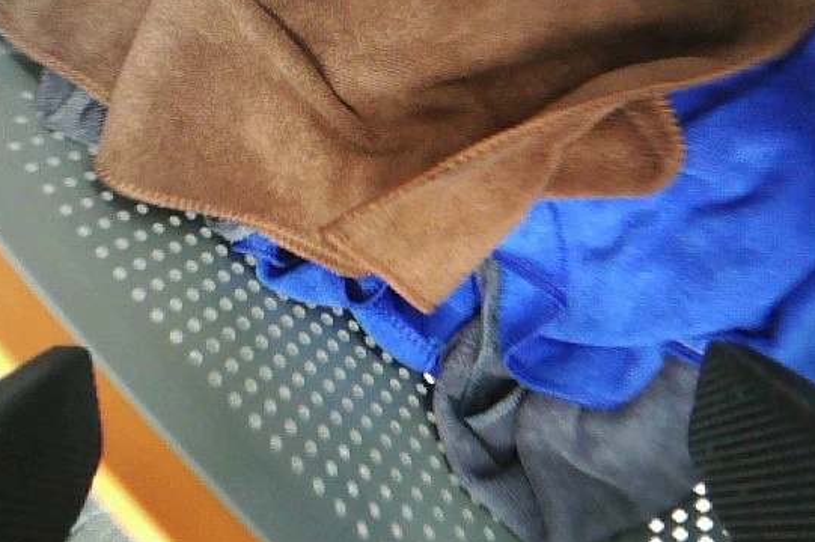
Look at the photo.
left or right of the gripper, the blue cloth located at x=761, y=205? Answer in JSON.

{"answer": "right"}

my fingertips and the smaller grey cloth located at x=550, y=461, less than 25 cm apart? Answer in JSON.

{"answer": true}

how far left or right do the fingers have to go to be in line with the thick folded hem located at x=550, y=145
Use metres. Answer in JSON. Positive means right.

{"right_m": 0.051}

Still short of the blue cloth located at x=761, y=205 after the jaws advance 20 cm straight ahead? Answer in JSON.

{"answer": false}

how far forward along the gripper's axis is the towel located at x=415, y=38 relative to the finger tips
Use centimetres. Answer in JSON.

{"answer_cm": 14.6}

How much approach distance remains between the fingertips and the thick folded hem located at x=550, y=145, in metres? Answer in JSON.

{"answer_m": 0.125}

